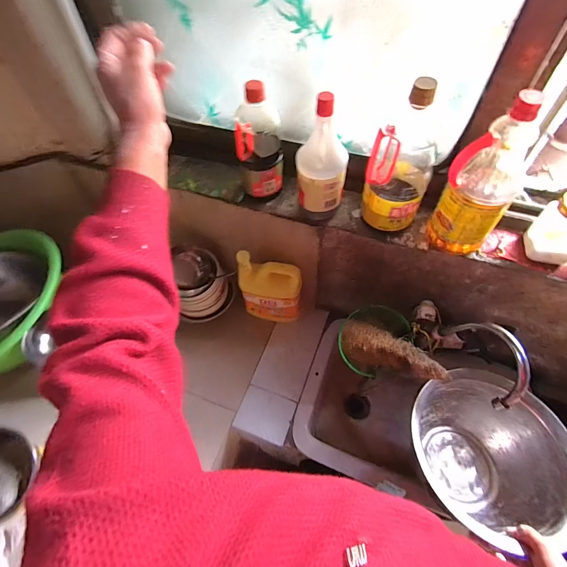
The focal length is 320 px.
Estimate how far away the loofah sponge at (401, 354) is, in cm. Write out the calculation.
Endpoints: (341, 337), (448, 373)
Real size: about 23.1 cm
Size in pixels = sqrt((448 - 341)^2 + (373 - 337)^2) = 113 px
Distance = focal length * real size / size in pixels = 320 * 23.1 / 113 = 65.4 cm
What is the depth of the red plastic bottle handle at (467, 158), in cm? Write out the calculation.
Endpoints: (490, 133), (447, 182)
Real size: about 9.5 cm
Size in pixels = sqrt((490 - 447)^2 + (182 - 133)^2) = 65 px
Distance = focal length * real size / size in pixels = 320 * 9.5 / 65 = 46.8 cm
